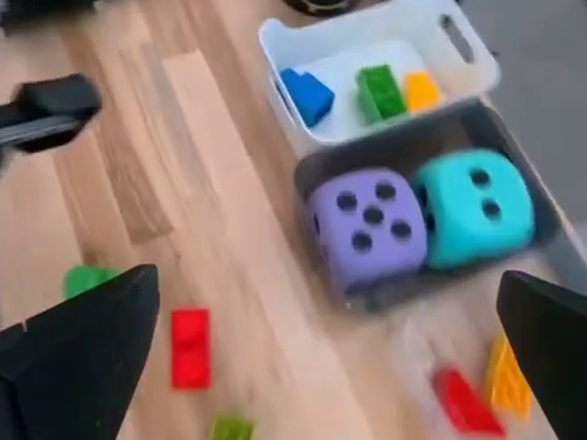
Which image direction, right or left, takes a centred tool toward the cyan die located at (x=470, y=188)?
=> right
If grasping right here misses the purple die located at (x=362, y=205), was the gripper too far to the right or left in the camera view?
=> left
If only the left half of the picture were blacked out, would the cyan die located at (x=470, y=188) be mostly blacked out too?
=> no
Sorting the purple die located at (x=362, y=205) and the green brick located at (x=381, y=103) by pixel row counted from the top, largest first, which ends up first in the list: the purple die located at (x=362, y=205) or the green brick located at (x=381, y=103)?
=> the purple die
If the purple die located at (x=362, y=205) switched sides relative to the gripper, would it end up on the camera's right?
=> no
